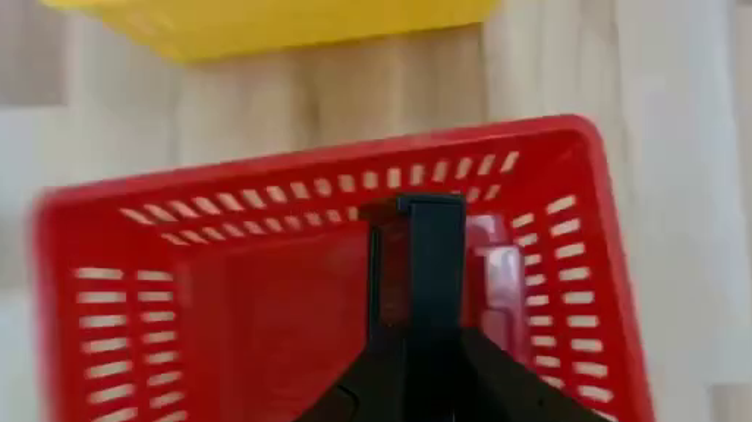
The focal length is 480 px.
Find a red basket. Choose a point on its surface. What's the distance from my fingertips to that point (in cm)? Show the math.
Where the fingertips would meet: at (430, 347), depth ≈ 10.9 cm
Red basket: at (203, 261), depth ≈ 17.7 cm
Ahead = object depth − fingertip depth = 17.7 − 10.9 = 6.8 cm
Right of the fingertips ≈ -7.8 cm
Down from the fingertips ≈ -2.0 cm
Total distance = √(ahead² + right² + down²) = √(6.8² + (-7.8)² + (-2.0)²) = 10.5 cm
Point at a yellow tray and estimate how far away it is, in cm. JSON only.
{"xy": [197, 28], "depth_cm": 15.3}
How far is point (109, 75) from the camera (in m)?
0.184
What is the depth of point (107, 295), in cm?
14.2
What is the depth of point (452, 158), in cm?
13.3
